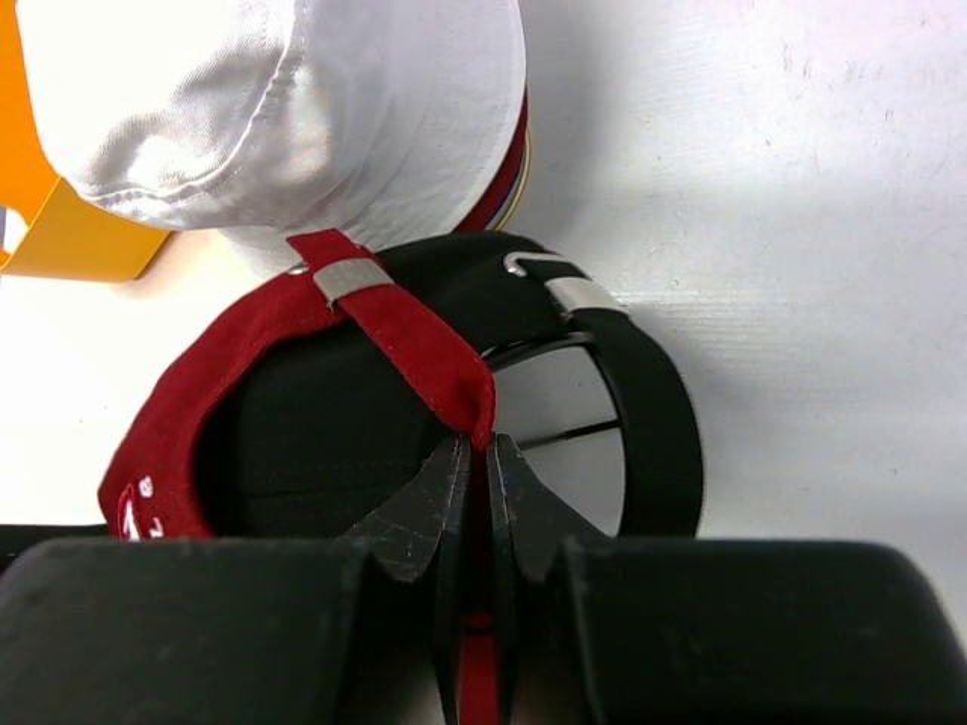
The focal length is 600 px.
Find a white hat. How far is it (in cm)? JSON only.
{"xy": [263, 121], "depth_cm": 22.0}
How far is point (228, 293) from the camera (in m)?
0.52
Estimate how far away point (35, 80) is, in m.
0.23
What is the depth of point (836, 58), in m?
0.32
